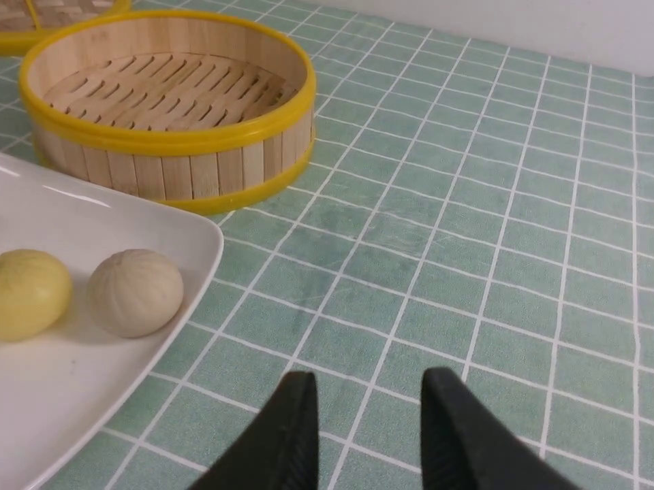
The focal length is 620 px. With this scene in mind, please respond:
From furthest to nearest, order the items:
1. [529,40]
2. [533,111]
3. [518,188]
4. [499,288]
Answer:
1. [529,40]
2. [533,111]
3. [518,188]
4. [499,288]

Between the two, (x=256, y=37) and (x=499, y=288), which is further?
(x=256, y=37)

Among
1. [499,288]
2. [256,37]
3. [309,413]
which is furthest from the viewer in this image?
[256,37]

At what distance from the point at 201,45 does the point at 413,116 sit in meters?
0.21

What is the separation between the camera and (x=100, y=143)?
411 mm

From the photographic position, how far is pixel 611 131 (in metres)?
0.59

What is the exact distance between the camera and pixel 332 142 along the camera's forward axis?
1.783ft

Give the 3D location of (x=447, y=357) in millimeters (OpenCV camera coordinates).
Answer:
(71, 67, 364)

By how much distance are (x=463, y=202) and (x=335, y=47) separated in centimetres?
30.0

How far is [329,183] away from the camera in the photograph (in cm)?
49.4

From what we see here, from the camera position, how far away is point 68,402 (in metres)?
0.32

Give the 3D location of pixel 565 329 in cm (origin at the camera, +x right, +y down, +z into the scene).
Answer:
(15.1, 5.4, 38.7)

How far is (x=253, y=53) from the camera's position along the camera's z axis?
1.905 feet

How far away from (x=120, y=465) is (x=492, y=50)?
617 mm

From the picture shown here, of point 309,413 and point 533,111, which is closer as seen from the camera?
point 309,413

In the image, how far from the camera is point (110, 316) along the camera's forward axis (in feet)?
1.10

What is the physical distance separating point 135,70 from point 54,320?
0.955ft

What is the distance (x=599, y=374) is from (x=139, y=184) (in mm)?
320

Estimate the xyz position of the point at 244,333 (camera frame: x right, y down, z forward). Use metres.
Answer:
(-0.049, 0.053, 0.368)

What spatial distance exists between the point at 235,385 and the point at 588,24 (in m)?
0.59

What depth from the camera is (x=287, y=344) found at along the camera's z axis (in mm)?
363

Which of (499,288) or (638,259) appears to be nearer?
(499,288)

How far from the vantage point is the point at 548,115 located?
1.999ft
